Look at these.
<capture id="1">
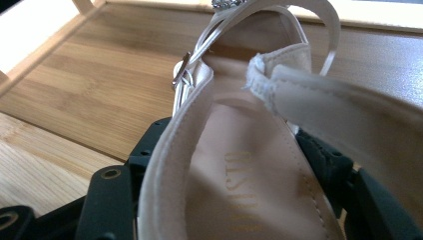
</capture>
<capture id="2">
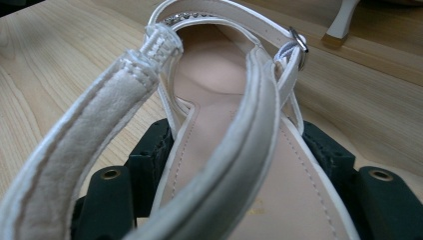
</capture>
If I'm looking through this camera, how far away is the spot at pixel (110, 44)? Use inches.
9.2
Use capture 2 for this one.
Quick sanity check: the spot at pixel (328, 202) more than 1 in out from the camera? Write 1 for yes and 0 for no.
1
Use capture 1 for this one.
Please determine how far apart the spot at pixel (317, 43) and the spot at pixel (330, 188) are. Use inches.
6.5
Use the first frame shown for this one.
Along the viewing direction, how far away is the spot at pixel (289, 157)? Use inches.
3.1
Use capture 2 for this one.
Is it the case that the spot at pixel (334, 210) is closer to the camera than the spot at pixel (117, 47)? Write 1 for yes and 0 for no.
1
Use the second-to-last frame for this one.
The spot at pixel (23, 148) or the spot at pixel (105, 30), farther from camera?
spot at pixel (105, 30)
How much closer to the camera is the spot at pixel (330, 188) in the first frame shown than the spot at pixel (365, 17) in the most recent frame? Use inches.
5.3
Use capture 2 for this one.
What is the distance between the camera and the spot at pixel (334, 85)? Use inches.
6.4
